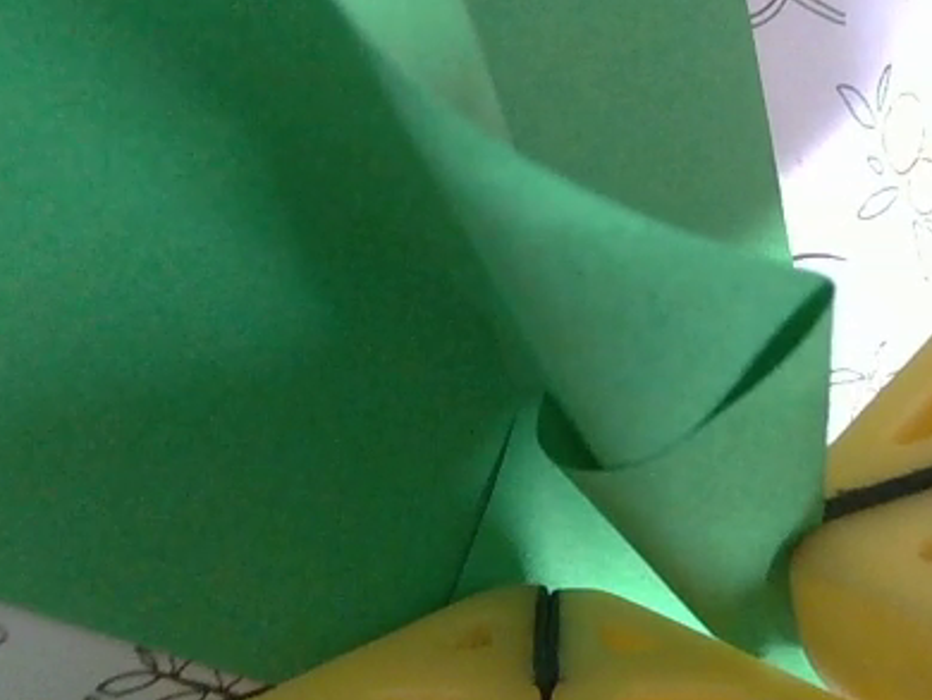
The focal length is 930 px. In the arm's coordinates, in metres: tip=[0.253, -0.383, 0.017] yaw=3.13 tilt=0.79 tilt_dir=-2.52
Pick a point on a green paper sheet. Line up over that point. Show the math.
Green paper sheet: at (264, 111)
Spot straight below the gripper: (542, 638)
Error right in the image ≈ -0.030 m
Error up in the image ≈ 0.050 m
Image right, in the arm's axes = (cos(yaw), sin(yaw)) = (cos(3.13), sin(3.13)) = (-1.000, 0.012)
Image up, in the arm's axes = (-sin(yaw), cos(yaw)) = (-0.012, -1.000)
Move = error right × image right + error up × image up = -0.030 × (-1.000, 0.012) + 0.050 × (-0.012, -1.000) = (0.029, -0.050) m
Goal = tip + move = (0.253, -0.383) + (0.029, -0.050) = (0.282, -0.433) m
Distance to move = √(0.029² + (-0.050)²) = 0.058 m
Already lined up (within 0.02 m)? 0.058 ≥ 0.02, so no
